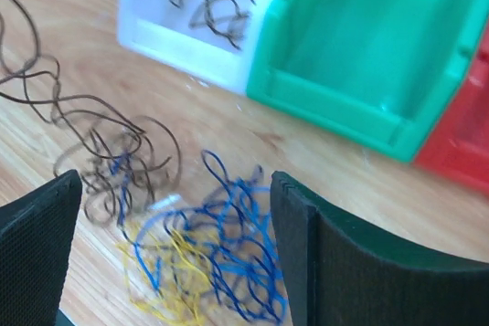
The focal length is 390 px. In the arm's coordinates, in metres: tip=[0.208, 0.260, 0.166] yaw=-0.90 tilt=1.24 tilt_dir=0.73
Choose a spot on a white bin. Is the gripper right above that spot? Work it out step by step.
White bin: at (156, 32)
Where the gripper would land: (225, 231)
Offset right in the image ≈ -0.044 m
Offset up in the image ≈ 0.150 m
Image right, in the arm's axes = (cos(yaw), sin(yaw)) = (cos(-0.90), sin(-0.90)) = (0.622, -0.783)
Image up, in the arm's axes = (-sin(yaw), cos(yaw)) = (0.783, 0.622)
Move = offset right · image right + offset up · image up = -0.044 · (0.622, -0.783) + 0.150 · (0.783, 0.622) = (0.090, 0.128) m
New position = tip + move = (0.208, 0.260) + (0.090, 0.128) = (0.298, 0.388) m
Length of the move = √(0.090² + 0.128²) = 0.156 m
Lined up (within 0.02 m)? 0.156 ≥ 0.02, so no
